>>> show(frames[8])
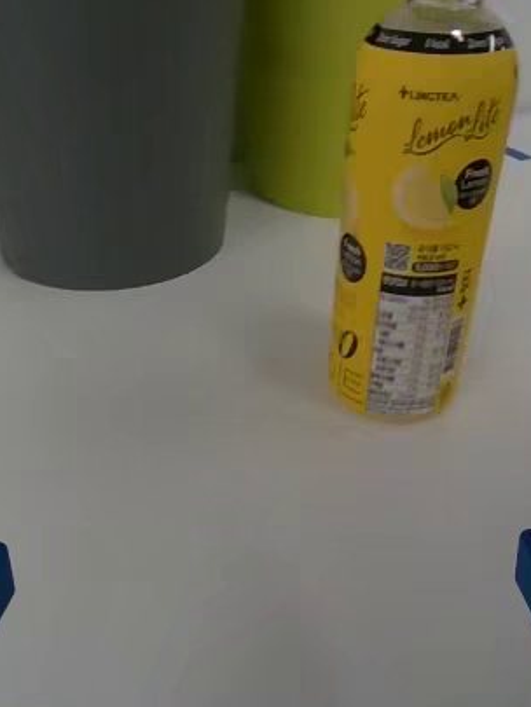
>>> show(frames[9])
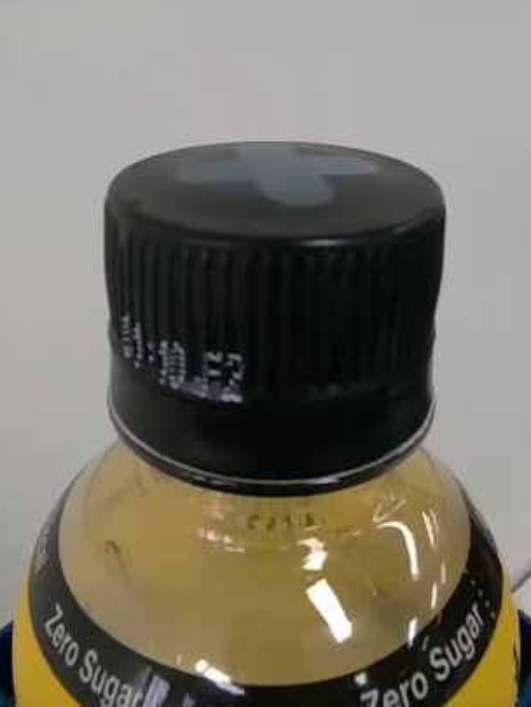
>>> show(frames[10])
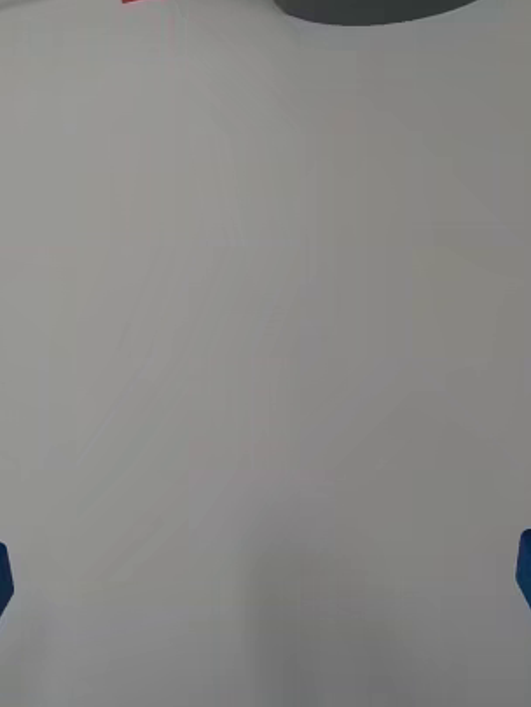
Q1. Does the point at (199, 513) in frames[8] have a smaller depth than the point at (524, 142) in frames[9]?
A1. Yes

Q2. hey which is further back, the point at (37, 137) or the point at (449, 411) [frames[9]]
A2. The point at (449, 411)

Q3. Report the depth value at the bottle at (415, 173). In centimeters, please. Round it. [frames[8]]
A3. 26 centimeters

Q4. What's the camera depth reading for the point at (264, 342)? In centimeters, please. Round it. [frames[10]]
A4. 24 centimeters

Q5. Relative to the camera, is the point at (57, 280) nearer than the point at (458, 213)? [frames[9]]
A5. Yes

